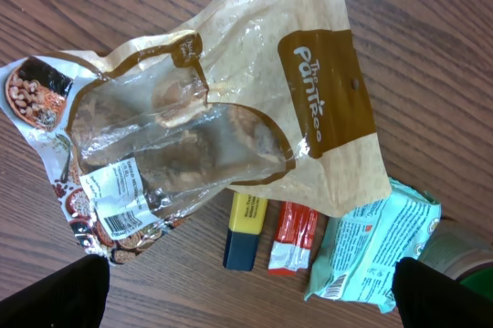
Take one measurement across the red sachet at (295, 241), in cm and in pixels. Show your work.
Actual span ≈ 2.9 cm
Endpoints: (275, 237), (311, 245)
Apparent span = √((311 - 275)² + (245 - 237)²) = 37 px
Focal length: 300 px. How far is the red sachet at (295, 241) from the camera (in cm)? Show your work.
Distance from the camera = focal length · actual span / apparent span = 300 · 2.9 / 37 = 23.5 cm
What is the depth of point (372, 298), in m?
0.240
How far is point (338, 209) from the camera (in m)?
0.185
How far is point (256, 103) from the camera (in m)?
0.168
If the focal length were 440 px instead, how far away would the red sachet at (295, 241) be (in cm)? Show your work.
Distance from the camera = focal length · actual span / apparent span = 440 · 2.9 / 37 = 34.5 cm
